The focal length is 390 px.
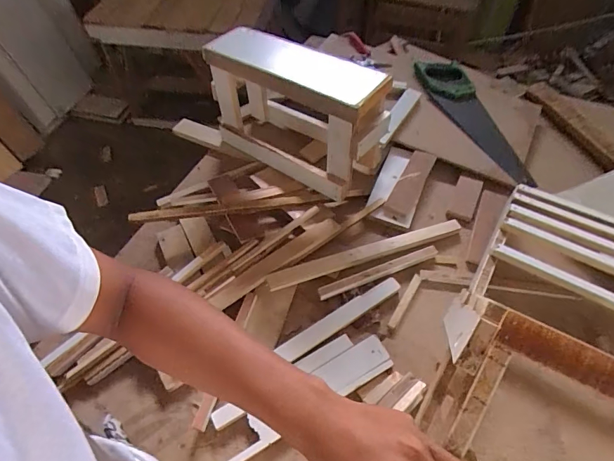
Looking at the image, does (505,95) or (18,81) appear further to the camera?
(18,81)

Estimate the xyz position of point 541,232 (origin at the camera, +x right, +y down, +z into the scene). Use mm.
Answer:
(413, 3, 686)

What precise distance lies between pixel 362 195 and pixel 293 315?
1.002ft

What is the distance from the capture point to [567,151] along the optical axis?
3.021ft

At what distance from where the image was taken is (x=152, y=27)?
1673mm

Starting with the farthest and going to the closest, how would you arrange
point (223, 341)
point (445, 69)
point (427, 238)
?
point (445, 69)
point (427, 238)
point (223, 341)

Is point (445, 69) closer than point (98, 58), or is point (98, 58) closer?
point (445, 69)

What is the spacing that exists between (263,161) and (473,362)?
684mm

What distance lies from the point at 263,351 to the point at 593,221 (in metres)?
0.637

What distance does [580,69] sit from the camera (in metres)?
2.037

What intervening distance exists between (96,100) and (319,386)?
2665 millimetres

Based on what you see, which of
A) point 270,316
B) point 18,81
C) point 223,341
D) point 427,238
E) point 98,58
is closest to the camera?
point 223,341

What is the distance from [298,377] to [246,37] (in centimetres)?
73.8

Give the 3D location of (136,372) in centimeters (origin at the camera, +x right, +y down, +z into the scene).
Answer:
(-28.6, 23.9, 65.6)

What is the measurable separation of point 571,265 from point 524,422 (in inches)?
10.79

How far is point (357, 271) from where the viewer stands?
0.744 meters

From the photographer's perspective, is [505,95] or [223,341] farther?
[505,95]

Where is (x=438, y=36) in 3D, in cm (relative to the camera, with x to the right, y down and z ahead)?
(63.9, -94.8, 190.6)

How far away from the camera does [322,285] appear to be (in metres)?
0.727

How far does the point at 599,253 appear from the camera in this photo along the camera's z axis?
64.7 centimetres

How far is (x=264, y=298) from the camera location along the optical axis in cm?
71.4

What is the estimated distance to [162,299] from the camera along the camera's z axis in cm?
39.7

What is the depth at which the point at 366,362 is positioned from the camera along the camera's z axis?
65.3cm
